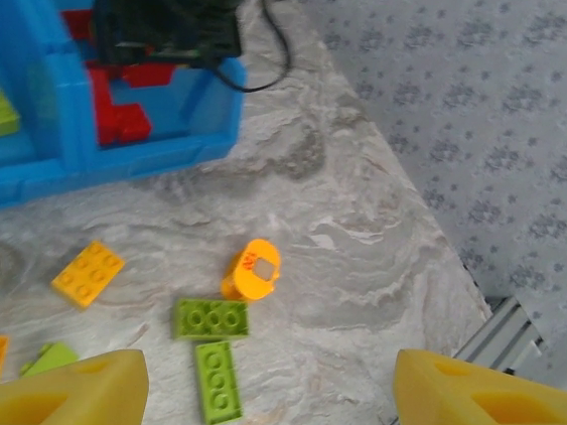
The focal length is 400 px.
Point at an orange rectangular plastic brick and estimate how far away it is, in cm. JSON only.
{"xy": [86, 277], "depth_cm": 30.5}
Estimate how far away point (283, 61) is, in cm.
58.2
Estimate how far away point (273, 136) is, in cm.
50.5
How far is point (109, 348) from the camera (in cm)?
30.9
